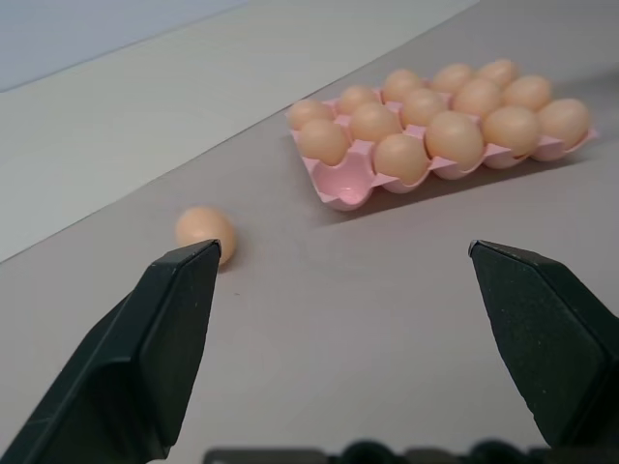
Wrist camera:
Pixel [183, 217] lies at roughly 9.9 inches from the camera.
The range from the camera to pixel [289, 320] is 9.0 inches.
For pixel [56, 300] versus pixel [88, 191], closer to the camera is pixel [56, 300].
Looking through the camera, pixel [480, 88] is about 12.5 inches away.
